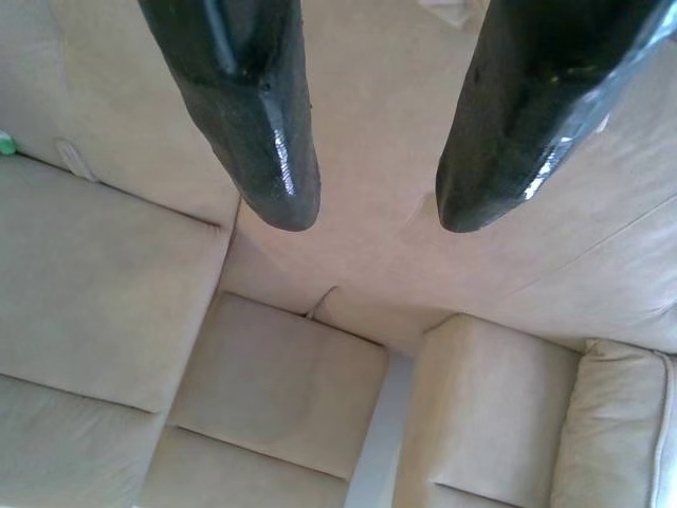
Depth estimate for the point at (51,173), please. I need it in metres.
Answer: 0.852 m
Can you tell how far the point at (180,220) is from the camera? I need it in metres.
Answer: 0.899 m
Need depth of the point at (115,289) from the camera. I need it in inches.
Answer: 34.0 in
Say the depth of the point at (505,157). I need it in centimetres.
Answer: 6.7 cm
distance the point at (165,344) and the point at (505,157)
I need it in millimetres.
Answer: 919 mm
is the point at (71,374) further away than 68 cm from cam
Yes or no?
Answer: yes
